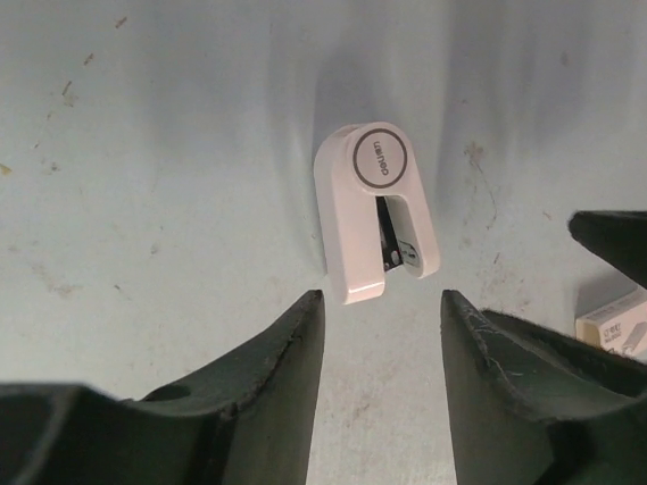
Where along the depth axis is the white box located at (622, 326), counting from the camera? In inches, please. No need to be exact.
Around 11 inches.
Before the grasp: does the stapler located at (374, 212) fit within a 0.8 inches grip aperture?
No.
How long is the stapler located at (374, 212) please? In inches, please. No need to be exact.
Around 2 inches.
